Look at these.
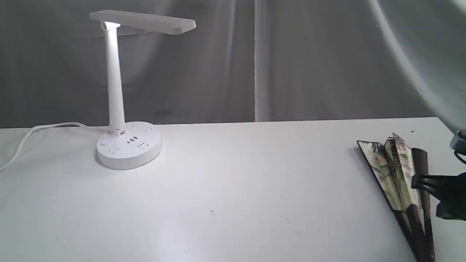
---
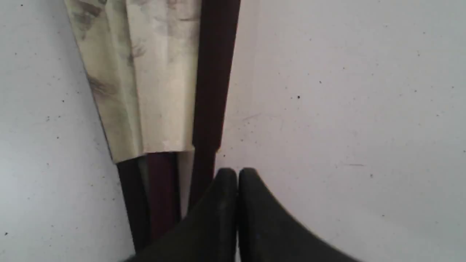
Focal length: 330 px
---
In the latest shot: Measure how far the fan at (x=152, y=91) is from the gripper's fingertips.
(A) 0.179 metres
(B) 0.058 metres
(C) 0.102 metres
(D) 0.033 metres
B

